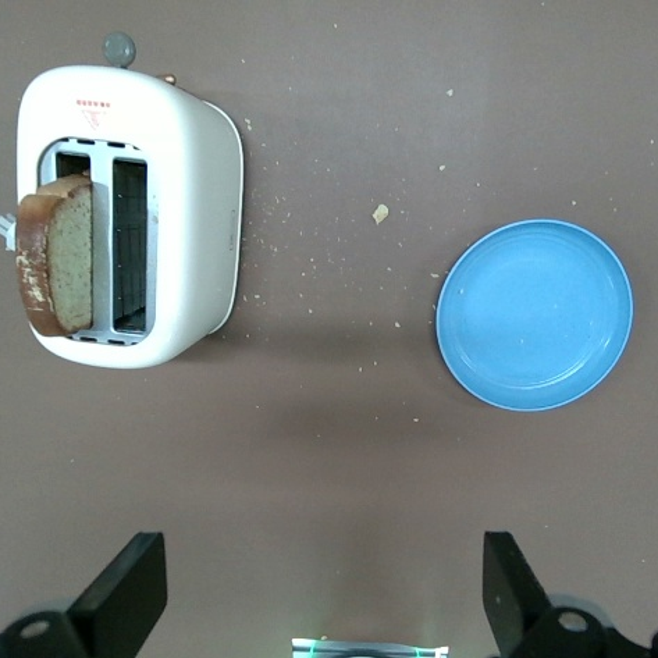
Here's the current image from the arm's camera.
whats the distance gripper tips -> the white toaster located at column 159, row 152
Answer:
32.2 cm
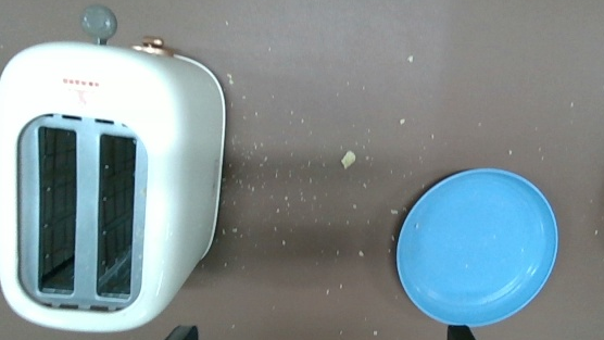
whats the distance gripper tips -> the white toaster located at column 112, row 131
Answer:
23.1 cm
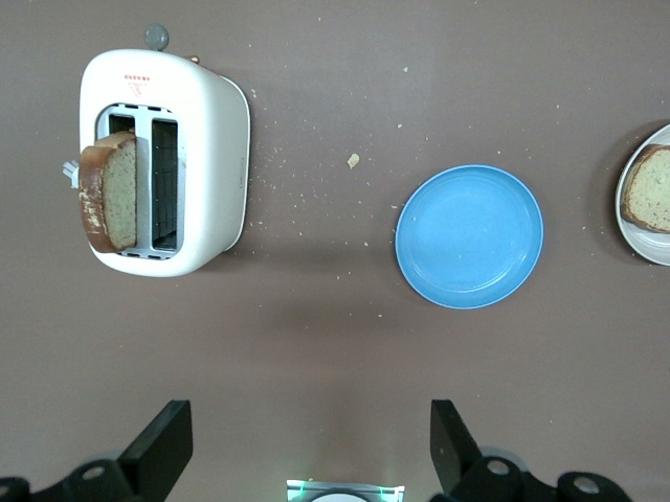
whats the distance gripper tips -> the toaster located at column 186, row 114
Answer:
32.2 cm
